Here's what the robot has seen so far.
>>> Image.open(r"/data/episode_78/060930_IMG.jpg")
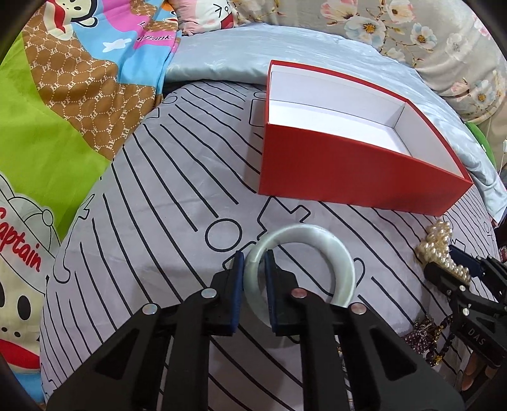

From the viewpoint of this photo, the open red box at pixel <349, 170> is 12.9 centimeters away.
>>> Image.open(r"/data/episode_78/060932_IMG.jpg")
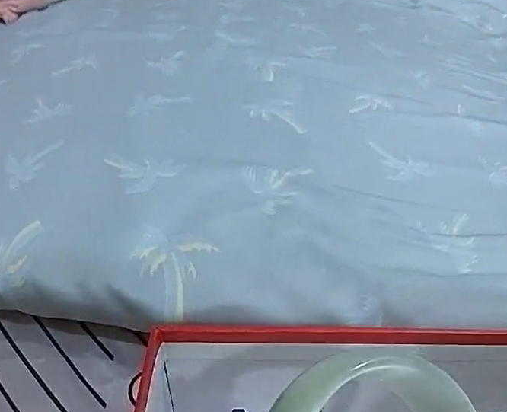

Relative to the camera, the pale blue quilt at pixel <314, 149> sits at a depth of 30.8 centimeters.
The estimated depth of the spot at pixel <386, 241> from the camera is 24.5 centimeters.
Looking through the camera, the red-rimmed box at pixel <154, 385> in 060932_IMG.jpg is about 14.9 centimeters away.
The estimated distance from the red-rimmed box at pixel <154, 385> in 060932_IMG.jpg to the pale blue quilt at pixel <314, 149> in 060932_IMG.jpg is 20.1 centimeters.
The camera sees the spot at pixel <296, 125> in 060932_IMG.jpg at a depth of 33.1 centimeters.
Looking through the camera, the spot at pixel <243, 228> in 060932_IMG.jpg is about 24.2 centimeters away.
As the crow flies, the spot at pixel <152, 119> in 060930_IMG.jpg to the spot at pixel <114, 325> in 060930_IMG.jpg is 23.8 centimeters.
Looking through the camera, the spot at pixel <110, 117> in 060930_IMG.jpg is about 24.0 centimeters away.
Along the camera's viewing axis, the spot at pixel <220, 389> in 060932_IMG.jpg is 17.7 centimeters out.
